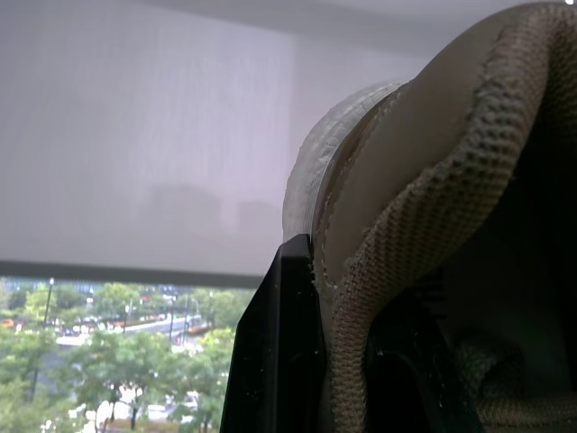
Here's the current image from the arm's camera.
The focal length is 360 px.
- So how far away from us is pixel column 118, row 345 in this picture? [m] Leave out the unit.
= 0.81
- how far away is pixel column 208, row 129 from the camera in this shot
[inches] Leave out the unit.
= 34
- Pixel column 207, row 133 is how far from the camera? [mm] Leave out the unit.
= 868
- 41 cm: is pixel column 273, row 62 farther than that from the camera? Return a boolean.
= True
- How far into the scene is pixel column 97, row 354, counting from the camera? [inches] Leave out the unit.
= 32
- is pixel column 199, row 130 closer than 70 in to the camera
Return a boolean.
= True
